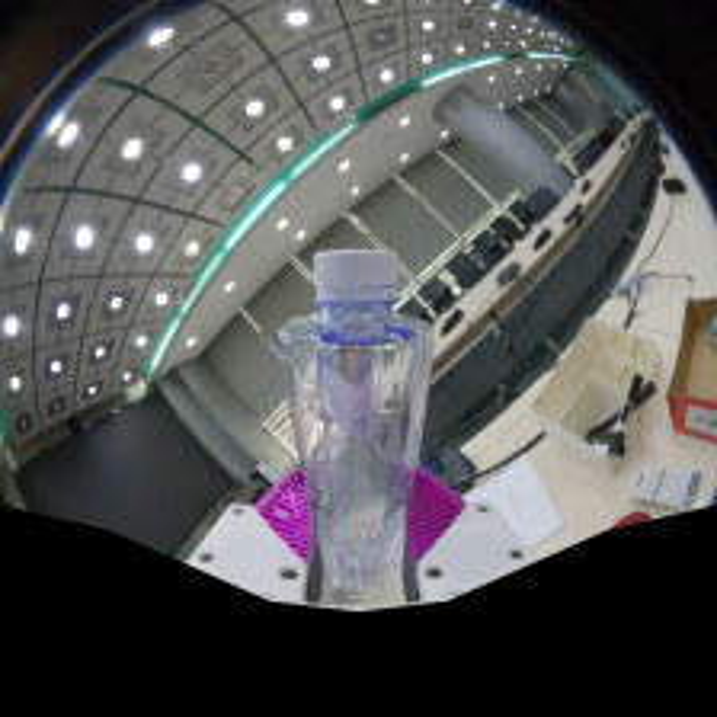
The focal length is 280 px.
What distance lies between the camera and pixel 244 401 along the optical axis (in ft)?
17.248

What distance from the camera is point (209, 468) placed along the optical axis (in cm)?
380.9

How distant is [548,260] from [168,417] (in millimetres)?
5251

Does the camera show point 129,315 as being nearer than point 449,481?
No

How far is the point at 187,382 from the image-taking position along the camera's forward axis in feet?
14.013

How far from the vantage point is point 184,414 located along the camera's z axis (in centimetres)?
392.3

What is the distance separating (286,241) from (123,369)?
326.2 centimetres

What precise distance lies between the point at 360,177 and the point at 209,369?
457.8 centimetres

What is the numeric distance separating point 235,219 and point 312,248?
2529mm

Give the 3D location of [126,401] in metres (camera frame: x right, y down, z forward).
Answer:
(-3.657, 0.700, 3.144)

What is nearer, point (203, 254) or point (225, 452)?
point (203, 254)

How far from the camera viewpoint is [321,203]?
12.842 feet

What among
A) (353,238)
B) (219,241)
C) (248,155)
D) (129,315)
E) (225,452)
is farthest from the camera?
(353,238)

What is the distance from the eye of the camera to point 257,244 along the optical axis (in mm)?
3515

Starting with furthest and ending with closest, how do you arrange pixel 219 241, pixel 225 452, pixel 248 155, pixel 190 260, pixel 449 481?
1. pixel 225 452
2. pixel 219 241
3. pixel 190 260
4. pixel 248 155
5. pixel 449 481

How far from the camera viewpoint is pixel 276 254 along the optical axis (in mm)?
4371

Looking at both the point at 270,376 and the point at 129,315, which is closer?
the point at 129,315

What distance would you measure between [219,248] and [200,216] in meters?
0.829

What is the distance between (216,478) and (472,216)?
6.938 meters

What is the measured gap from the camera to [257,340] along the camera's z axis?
5.172 m

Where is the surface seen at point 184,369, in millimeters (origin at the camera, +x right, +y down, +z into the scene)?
(-3233, 233, 4397)

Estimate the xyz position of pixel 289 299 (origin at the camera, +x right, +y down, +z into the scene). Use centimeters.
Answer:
(-134.3, -109.9, 513.8)

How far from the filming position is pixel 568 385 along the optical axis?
385 mm
